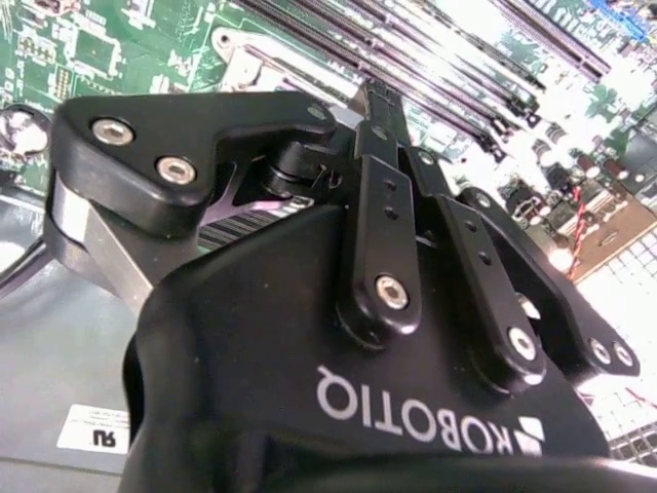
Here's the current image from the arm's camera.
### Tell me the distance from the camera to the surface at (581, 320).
0.089 metres.

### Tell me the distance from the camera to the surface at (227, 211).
0.101 metres.

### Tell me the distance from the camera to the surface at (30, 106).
0.179 metres.

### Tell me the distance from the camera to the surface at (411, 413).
0.056 metres.

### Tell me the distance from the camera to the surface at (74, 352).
0.171 metres.

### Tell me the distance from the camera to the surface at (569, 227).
0.219 metres.

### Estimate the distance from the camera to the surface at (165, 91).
0.178 metres.

